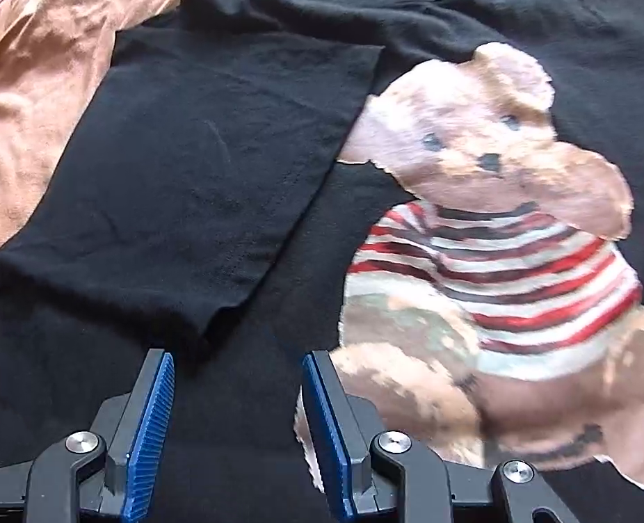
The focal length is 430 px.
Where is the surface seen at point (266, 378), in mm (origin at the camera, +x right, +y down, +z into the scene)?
(-20, 44, 159)

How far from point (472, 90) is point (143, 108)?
0.197m

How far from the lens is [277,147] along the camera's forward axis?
21.1 cm

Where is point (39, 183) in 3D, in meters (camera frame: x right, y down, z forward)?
(-0.191, -0.055, 0.248)

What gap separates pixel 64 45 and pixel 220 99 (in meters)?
0.226

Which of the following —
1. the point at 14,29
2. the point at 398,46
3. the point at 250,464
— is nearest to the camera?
the point at 250,464

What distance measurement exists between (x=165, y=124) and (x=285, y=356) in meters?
0.159

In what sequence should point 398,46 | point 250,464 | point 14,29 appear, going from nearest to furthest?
1. point 250,464
2. point 398,46
3. point 14,29

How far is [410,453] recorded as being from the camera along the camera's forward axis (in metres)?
0.078

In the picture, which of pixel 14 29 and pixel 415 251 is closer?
pixel 415 251

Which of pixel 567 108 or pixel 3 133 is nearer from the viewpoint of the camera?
pixel 567 108

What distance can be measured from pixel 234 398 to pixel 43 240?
0.480 ft

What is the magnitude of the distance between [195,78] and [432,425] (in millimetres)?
237

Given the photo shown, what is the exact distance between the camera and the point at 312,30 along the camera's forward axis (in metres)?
0.240

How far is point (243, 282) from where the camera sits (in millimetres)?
179

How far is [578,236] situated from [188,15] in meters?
0.289

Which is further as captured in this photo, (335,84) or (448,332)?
(335,84)

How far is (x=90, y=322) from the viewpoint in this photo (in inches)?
7.03

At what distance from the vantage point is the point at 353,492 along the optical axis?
0.232 feet

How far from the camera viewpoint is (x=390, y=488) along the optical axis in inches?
2.86

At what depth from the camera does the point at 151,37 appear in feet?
0.918

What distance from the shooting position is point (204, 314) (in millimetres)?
167

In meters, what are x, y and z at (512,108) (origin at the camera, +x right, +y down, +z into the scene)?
(0.101, -0.076, 0.197)
